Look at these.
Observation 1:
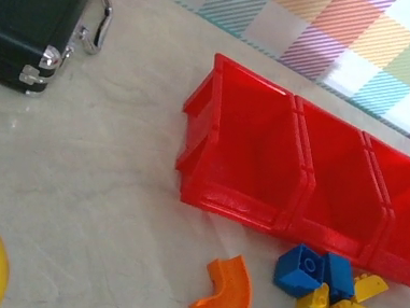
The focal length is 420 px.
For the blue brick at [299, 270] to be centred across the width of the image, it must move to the left.
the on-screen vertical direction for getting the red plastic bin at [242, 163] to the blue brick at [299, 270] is down
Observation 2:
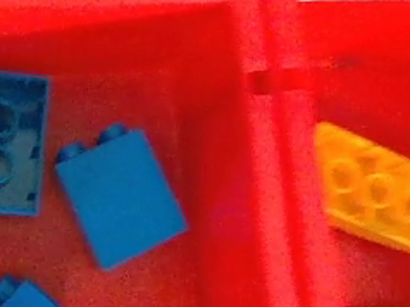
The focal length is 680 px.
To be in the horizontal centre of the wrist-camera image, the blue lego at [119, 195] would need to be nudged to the right.
